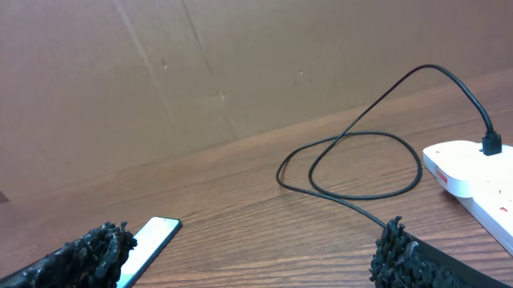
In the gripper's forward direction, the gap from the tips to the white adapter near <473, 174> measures 146 mm.
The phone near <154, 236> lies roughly 370 mm from the fingertips.
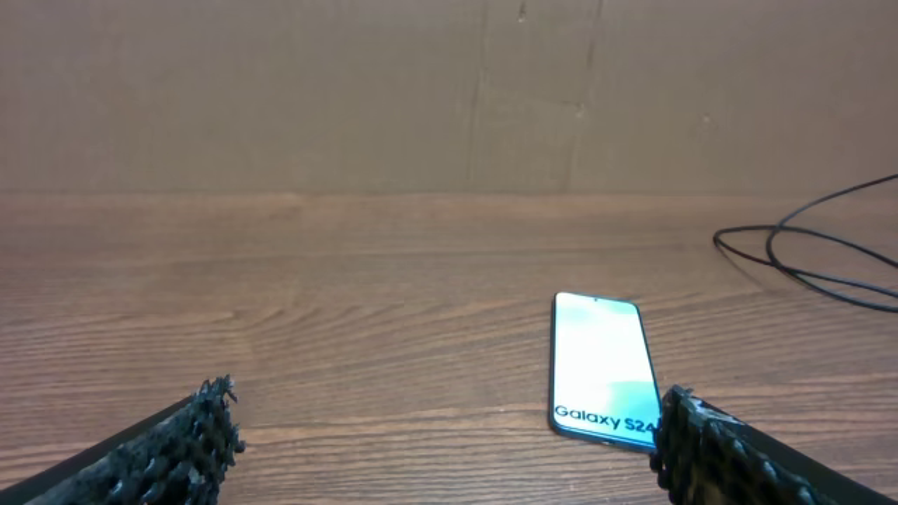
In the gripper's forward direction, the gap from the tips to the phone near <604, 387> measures 176 mm.
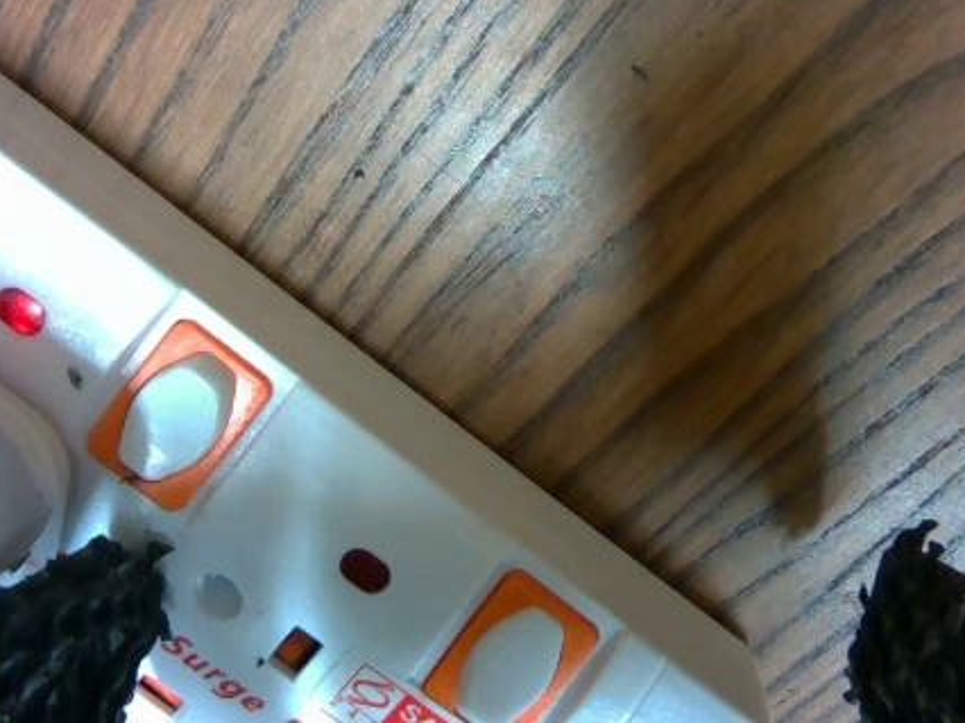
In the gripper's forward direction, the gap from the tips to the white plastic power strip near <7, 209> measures 18 mm.
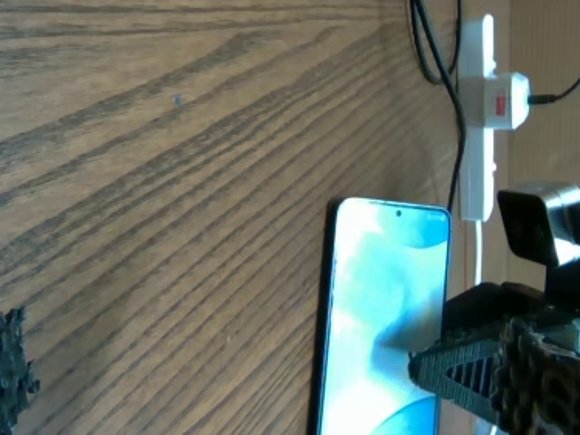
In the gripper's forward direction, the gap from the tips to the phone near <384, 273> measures 140 mm.
